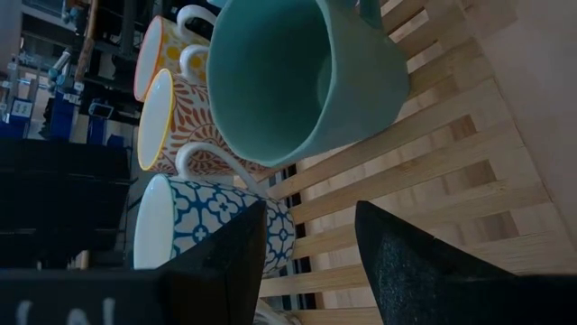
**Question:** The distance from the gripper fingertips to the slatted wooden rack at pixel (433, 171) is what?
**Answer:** 4 inches

